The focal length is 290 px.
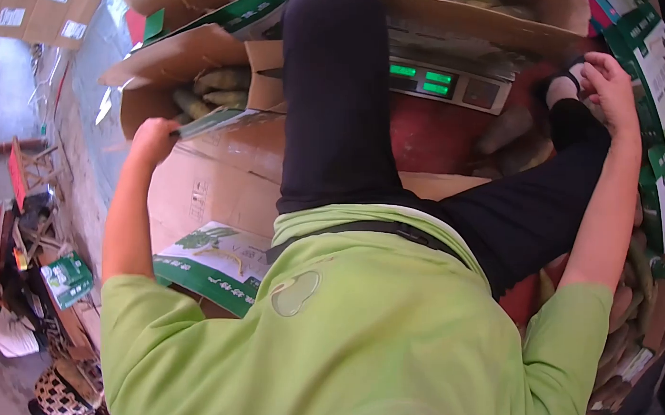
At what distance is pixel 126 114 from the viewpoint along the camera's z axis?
0.544 m

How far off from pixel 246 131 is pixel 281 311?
0.633 m

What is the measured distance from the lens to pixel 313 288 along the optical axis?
0.815 ft

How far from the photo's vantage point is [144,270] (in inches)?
12.01

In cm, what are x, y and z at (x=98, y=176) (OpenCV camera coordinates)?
(-102.2, -10.9, 97.2)

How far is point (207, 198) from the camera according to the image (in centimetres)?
83.8

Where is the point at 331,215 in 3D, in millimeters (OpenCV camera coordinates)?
(-2, 10, 377)

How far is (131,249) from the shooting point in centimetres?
29.6

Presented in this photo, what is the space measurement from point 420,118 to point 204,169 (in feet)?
2.061

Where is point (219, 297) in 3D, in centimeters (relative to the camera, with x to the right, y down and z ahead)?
(-20.8, 17.3, 49.8)

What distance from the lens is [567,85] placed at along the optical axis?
43.4 centimetres

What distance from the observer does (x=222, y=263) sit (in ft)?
1.951

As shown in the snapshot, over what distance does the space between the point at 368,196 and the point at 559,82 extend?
0.524m

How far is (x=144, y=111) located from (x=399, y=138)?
65.1cm

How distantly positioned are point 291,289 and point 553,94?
63.7cm

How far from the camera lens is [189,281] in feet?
1.648

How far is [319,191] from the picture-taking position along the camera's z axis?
0.388 meters
